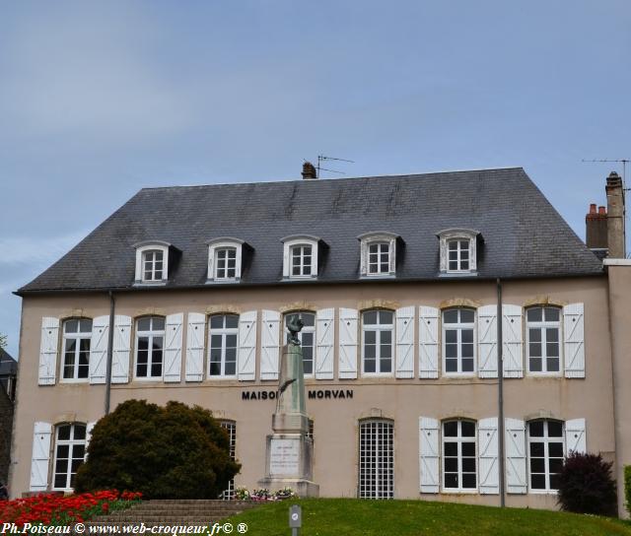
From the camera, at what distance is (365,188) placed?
118 feet

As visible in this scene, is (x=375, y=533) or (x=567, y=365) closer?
(x=375, y=533)

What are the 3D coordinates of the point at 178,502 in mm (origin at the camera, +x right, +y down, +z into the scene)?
(-2798, 4798, 24203)

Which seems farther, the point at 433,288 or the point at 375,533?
the point at 433,288

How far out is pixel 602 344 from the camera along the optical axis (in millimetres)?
30641

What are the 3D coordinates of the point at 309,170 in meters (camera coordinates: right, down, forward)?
(-0.21, -3.18, 38.66)

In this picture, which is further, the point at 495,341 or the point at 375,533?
the point at 495,341

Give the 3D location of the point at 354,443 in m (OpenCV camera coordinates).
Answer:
(1.04, 4.68, 31.44)

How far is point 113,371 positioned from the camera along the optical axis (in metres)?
33.5

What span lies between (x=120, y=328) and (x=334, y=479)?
7581mm

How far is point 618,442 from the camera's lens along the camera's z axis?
2966 centimetres

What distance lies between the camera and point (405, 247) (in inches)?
1307

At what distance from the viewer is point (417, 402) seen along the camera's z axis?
103 ft

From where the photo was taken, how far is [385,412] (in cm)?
3153

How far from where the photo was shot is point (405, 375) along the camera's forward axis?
31.6 metres

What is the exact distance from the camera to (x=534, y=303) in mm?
31266

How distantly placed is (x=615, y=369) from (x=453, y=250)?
548 cm

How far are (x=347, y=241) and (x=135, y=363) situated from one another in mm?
6956

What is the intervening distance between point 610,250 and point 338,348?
787cm

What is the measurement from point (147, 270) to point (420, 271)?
8033mm

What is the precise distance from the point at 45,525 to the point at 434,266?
14.8m
